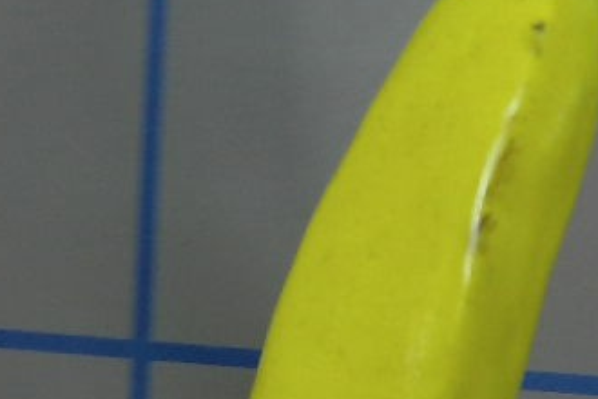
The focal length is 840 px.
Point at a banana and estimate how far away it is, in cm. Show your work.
Position in the image: (399, 341)
Edge pixels: (307, 231), (542, 298)
Apparent span = sqrt((542 - 307)**2 + (298 - 231)**2) = 244 px
True span ~ 3.8 cm
Distance = focal length * true span / apparent span = 840 * 3.8 / 244 = 13.1 cm
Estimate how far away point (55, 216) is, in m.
0.44
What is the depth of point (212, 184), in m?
0.44
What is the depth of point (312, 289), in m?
0.13
